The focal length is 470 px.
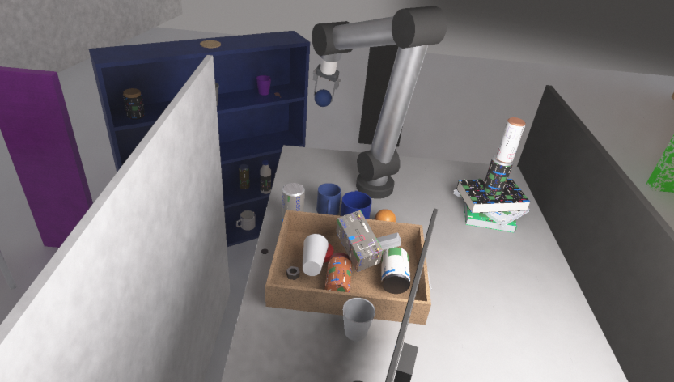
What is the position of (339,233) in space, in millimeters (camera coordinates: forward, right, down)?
(1284, 7, 116)

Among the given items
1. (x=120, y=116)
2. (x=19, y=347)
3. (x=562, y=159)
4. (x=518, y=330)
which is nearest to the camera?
(x=19, y=347)

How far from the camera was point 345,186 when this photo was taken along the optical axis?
5.341ft

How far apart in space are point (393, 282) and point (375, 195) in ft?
1.39

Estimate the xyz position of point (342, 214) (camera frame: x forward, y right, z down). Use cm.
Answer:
(142.9, 1.7, 7.0)

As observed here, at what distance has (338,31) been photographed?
1456 mm

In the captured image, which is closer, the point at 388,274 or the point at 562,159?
the point at 388,274

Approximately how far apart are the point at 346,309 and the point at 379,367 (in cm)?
14.9

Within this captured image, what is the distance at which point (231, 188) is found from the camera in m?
2.55

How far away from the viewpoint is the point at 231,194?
8.219 feet

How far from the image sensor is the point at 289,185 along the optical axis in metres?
1.39

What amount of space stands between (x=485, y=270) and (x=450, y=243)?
0.448 feet

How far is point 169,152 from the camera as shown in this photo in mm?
1289

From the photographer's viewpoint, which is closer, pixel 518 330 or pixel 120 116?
pixel 518 330

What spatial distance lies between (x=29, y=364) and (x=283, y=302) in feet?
1.79

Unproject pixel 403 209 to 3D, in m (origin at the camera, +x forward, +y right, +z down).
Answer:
(1.549, 0.219, 0.060)

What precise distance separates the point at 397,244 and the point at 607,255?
21.04 inches

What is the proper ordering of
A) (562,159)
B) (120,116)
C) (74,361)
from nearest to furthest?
1. (74,361)
2. (562,159)
3. (120,116)

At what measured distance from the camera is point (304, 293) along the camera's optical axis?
3.727 feet

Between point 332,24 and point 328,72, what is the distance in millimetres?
183

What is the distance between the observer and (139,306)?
46.16 inches

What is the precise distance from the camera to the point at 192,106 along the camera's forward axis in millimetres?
1453

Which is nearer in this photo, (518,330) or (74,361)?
(74,361)
